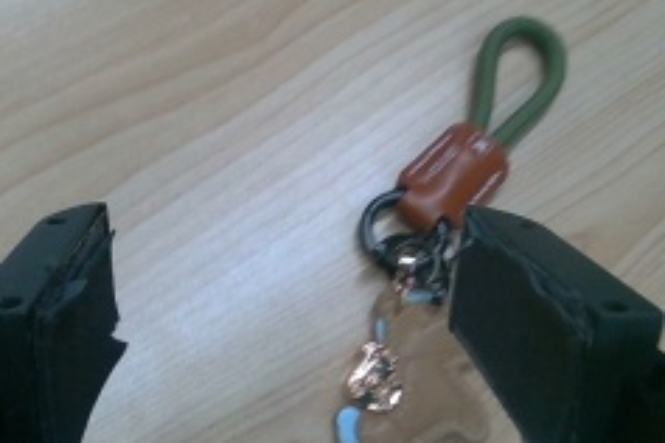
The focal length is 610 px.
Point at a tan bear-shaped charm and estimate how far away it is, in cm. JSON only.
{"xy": [413, 363], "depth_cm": 17.4}
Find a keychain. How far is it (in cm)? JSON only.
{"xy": [413, 405], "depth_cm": 17.1}
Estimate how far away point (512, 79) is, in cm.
22.4
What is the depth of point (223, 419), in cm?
16.9
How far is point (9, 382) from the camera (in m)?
0.076
